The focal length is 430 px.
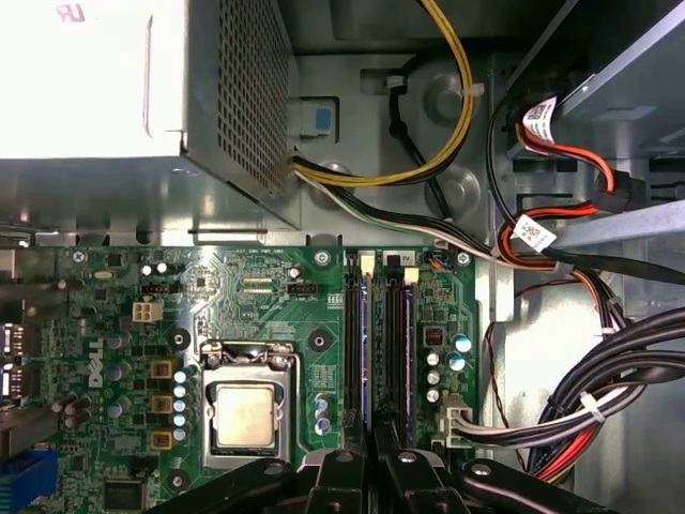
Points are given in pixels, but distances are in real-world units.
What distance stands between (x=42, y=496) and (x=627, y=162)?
35.2cm

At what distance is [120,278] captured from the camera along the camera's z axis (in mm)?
228

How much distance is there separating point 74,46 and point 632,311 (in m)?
0.199

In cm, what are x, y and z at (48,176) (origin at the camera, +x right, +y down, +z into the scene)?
(-7.0, -2.1, 10.1)

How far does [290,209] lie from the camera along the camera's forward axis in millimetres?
203

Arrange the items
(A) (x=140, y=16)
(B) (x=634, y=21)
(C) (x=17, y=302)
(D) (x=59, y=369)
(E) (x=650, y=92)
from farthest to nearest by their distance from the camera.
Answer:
(D) (x=59, y=369)
(C) (x=17, y=302)
(E) (x=650, y=92)
(B) (x=634, y=21)
(A) (x=140, y=16)

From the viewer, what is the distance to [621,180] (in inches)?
5.79

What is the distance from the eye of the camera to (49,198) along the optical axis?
13.3 cm

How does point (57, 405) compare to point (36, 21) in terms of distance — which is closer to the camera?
point (36, 21)

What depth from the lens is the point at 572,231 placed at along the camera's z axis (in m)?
0.142

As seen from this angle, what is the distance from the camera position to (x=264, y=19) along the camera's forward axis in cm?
15.4

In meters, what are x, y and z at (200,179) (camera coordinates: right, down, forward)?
(-0.034, -0.021, 0.104)

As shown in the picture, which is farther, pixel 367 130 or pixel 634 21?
pixel 367 130

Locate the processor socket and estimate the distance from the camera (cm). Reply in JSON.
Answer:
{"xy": [247, 411], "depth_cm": 21.6}

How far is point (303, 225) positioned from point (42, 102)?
154mm

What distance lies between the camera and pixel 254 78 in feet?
0.448

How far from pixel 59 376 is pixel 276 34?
8.19 inches

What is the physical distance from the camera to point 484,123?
22.9cm
